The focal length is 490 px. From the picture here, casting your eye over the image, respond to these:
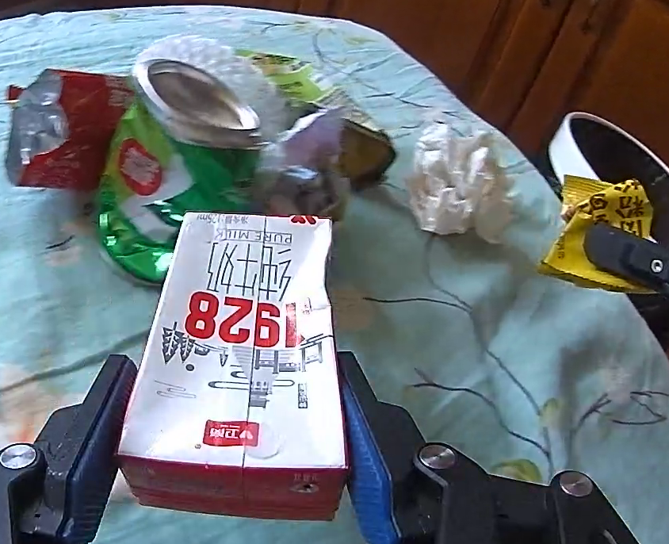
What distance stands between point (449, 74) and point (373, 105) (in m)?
0.509

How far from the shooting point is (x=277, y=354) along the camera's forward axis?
110 millimetres

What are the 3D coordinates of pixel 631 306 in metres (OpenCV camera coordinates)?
(0.209, 0.026, 0.295)

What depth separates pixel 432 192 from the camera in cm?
25.6

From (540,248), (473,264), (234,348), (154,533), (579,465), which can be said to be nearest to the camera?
(234,348)

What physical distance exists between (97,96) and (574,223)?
8.79 inches

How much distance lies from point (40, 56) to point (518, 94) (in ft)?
2.288

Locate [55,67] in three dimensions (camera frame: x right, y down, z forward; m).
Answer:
(-0.185, -0.140, 0.271)

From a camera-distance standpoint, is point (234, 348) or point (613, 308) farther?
point (613, 308)

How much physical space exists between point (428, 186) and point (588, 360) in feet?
0.440

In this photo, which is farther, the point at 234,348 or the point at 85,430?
the point at 234,348

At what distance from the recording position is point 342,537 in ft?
0.511

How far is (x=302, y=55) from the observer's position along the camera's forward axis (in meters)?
0.369

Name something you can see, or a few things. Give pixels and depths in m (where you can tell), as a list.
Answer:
- crushed green can (171, 148)
- red packet (60, 132): 0.172 m
- balled white tissue (460, 180): 0.252 m

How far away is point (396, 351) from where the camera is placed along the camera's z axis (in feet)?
0.701

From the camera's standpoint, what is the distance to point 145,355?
0.336ft

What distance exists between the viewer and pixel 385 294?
0.233 metres

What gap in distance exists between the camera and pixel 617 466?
212 millimetres
